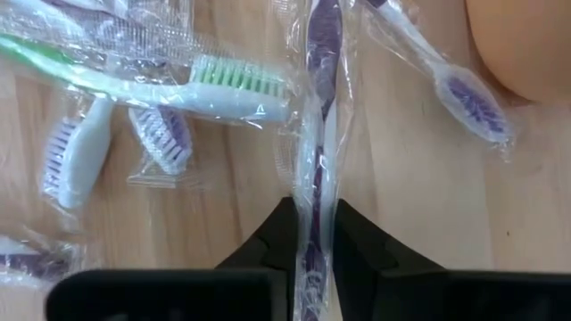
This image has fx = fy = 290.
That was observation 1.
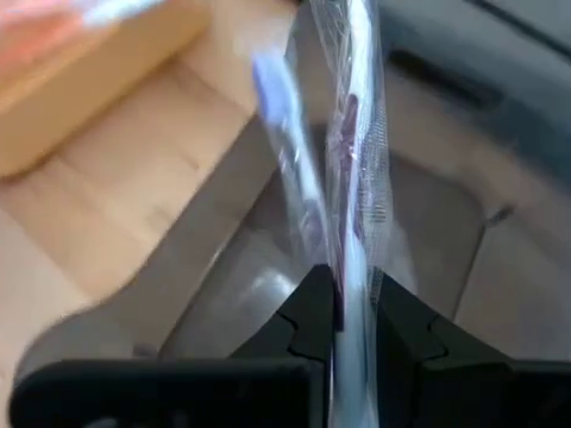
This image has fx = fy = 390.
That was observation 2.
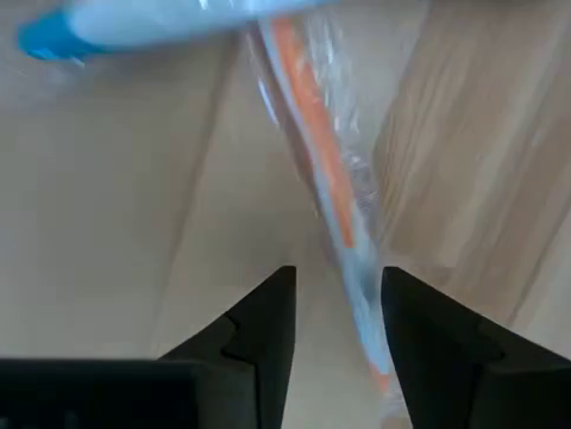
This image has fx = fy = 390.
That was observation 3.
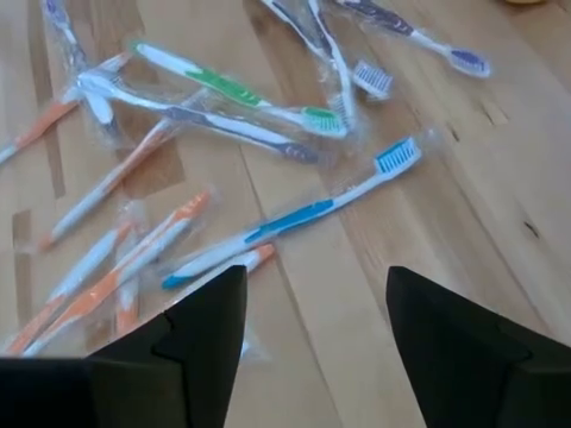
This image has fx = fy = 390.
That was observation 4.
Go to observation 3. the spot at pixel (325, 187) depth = 4.3 inches
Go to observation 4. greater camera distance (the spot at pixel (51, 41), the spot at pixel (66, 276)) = The spot at pixel (51, 41)
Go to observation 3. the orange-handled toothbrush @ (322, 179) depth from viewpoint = 4.2 inches
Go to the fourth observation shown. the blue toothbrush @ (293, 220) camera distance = 9.6 inches
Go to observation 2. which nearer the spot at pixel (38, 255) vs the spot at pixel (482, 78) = The spot at pixel (38, 255)
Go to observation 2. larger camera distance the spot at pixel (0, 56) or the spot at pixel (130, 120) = The spot at pixel (130, 120)
